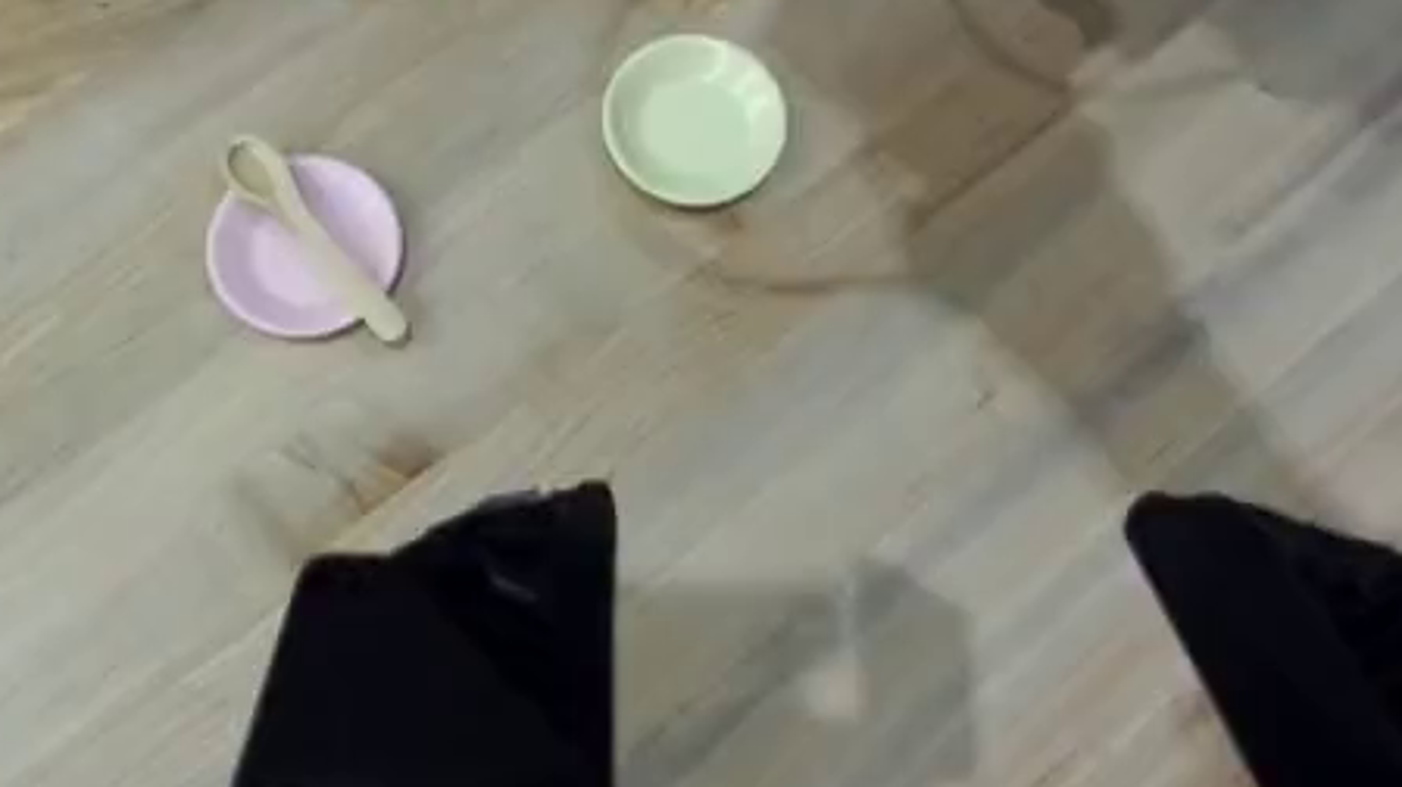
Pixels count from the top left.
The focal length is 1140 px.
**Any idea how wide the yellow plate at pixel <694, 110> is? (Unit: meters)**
0.078

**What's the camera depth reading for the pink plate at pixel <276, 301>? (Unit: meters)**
0.468

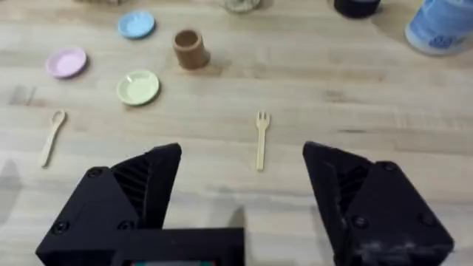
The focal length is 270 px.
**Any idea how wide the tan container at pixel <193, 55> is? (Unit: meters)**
0.054

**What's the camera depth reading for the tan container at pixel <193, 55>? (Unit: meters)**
0.508

